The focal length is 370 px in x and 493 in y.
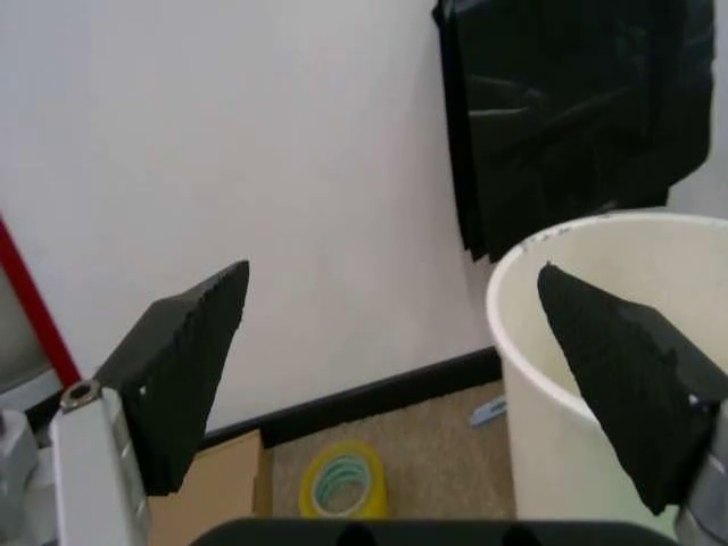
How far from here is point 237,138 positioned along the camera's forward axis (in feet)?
1.62

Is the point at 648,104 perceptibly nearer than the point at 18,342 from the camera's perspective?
Yes

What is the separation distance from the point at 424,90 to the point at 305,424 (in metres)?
0.45

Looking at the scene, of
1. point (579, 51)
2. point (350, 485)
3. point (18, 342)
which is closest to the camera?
point (579, 51)

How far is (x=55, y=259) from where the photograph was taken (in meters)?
0.52

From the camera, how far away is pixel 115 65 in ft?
1.49

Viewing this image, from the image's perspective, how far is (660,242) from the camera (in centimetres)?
38.2

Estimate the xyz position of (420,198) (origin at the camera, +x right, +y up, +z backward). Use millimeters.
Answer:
(83, 84, -546)

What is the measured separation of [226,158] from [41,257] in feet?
0.97

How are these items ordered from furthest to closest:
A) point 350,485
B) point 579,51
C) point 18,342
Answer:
point 18,342 → point 350,485 → point 579,51

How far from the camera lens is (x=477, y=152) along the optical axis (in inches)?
18.14

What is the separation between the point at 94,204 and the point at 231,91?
0.751 ft

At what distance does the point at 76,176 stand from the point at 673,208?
89.0 centimetres

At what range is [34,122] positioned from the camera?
46.6 centimetres

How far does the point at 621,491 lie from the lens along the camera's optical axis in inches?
9.70

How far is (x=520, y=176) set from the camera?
477mm

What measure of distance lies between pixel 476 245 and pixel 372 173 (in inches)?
6.48

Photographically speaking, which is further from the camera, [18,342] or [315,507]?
[18,342]

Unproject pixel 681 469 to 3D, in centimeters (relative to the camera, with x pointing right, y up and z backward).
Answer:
(6.3, -2.9, -7.3)

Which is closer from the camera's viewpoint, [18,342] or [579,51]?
[579,51]

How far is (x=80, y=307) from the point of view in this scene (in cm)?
55.0

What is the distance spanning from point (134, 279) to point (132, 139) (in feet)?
0.51

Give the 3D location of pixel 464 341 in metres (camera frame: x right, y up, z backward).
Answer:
(0.173, -0.087, -0.635)
